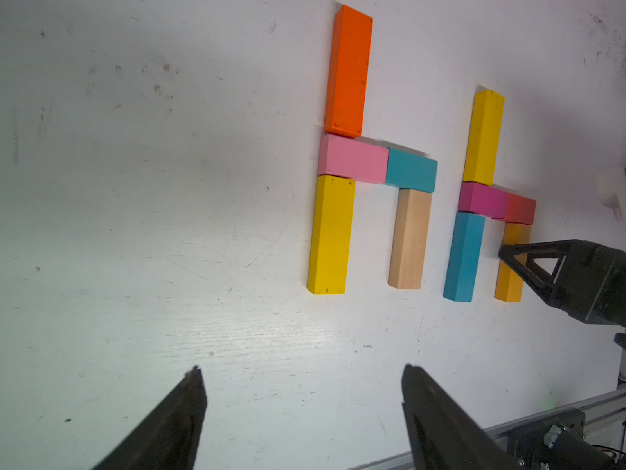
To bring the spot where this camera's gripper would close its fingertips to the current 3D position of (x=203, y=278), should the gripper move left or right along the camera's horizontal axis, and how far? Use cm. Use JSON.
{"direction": "left", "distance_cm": 7.8}

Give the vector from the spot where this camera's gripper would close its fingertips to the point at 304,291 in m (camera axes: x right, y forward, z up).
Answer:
(-0.006, 0.126, 0.005)

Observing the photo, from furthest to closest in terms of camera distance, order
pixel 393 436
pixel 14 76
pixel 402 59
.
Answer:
pixel 393 436 > pixel 402 59 > pixel 14 76

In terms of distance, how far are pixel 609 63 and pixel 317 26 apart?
0.47 metres

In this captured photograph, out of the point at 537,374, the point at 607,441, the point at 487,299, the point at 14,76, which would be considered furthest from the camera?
the point at 607,441

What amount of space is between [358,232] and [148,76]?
18.7cm

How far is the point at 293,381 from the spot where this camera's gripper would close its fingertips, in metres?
0.15

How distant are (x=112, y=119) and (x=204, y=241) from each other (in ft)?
0.29

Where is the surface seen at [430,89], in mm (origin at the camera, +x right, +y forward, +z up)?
(114, 255, 132)

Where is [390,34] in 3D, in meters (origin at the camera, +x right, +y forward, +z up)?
(0.068, 0.231, 0.166)

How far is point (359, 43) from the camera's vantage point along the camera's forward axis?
0.673 feet

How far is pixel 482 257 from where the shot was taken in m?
0.32

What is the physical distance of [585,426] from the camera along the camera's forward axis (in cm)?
45.9

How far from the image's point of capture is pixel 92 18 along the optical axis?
149 mm

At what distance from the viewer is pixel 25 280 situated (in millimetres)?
149

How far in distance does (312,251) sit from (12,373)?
0.20 metres

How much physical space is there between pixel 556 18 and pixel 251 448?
21.81 inches

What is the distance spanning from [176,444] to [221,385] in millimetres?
137

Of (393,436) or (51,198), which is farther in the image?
(393,436)

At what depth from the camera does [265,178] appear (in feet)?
0.65

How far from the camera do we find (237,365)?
0.673ft

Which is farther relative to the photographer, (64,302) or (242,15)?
(242,15)

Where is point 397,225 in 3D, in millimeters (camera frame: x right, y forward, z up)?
(80, 252, 8)

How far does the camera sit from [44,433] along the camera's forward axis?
0.16 meters

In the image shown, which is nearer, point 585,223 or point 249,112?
point 249,112

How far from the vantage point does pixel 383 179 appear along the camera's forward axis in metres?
0.23

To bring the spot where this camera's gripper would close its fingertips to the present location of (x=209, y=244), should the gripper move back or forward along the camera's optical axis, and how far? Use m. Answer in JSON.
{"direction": "forward", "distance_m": 0.091}
